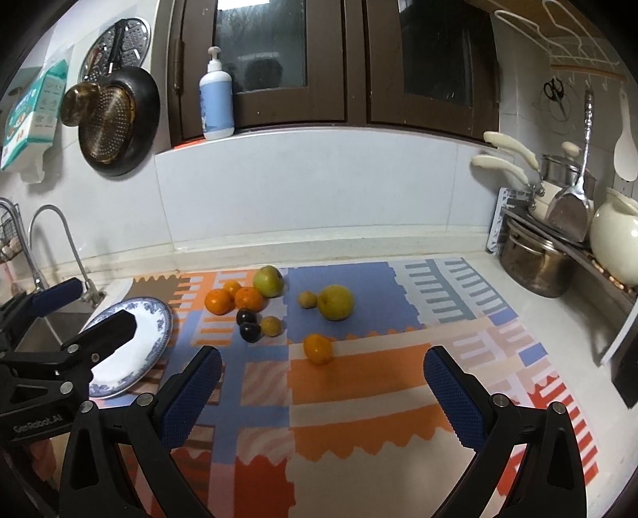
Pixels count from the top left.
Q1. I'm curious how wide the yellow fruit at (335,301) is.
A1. 4.9 centimeters wide.

